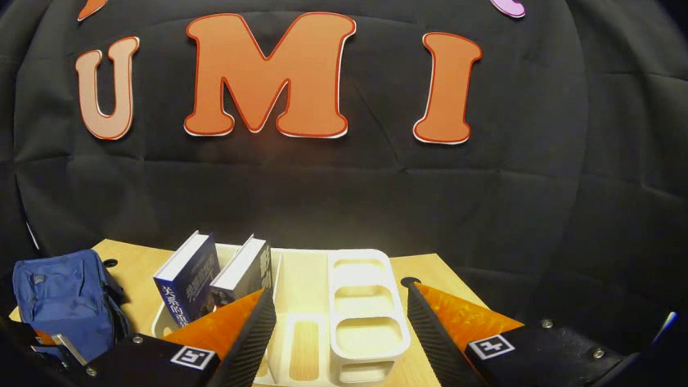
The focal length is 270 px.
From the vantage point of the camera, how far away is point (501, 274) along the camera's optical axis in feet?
2.431

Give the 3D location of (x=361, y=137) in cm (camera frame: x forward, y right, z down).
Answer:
(54.3, 3.7, -13.5)

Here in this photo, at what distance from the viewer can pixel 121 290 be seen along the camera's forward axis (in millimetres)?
424

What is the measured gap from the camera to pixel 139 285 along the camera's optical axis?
1.562ft

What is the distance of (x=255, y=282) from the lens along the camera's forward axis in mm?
349

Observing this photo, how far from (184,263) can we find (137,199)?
45.6cm

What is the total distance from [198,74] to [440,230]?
0.741 meters

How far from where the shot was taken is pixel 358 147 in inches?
21.81

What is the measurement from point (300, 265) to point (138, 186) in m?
0.500

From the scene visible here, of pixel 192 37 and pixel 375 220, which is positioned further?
pixel 375 220

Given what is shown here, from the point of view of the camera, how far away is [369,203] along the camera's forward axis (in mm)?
624

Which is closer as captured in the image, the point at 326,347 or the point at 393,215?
the point at 326,347

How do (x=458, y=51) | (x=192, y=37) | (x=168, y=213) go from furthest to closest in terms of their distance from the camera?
(x=168, y=213) > (x=458, y=51) > (x=192, y=37)

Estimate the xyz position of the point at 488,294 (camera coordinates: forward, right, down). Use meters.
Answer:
(0.777, 0.524, 0.423)

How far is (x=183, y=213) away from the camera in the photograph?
0.595m

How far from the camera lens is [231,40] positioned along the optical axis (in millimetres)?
414

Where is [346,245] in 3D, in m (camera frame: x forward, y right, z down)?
(0.684, 0.008, 0.158)

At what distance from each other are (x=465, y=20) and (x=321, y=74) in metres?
0.387

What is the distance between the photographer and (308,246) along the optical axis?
2.215ft

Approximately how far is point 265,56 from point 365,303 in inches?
21.09

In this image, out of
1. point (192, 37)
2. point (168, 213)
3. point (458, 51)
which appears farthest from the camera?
point (168, 213)

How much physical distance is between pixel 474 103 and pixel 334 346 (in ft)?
1.983
